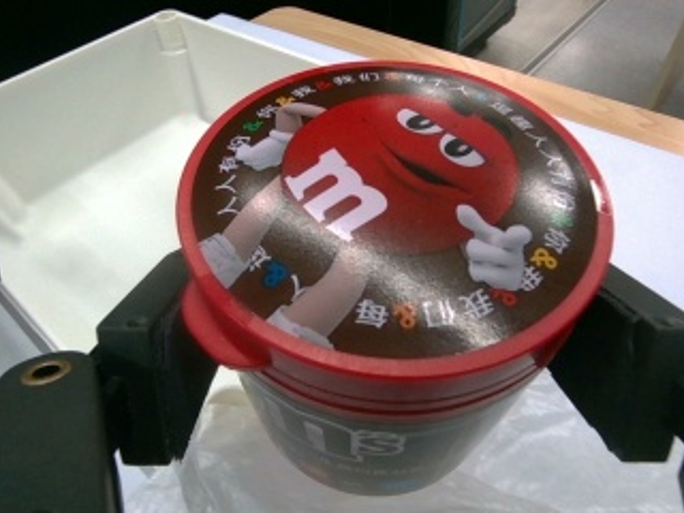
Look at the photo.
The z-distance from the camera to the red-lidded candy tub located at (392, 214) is 7.1 cm.
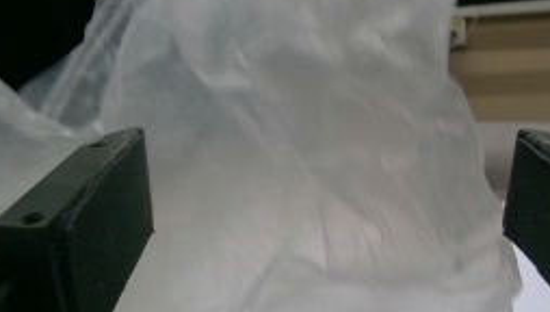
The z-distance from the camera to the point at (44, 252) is 7.1 cm.
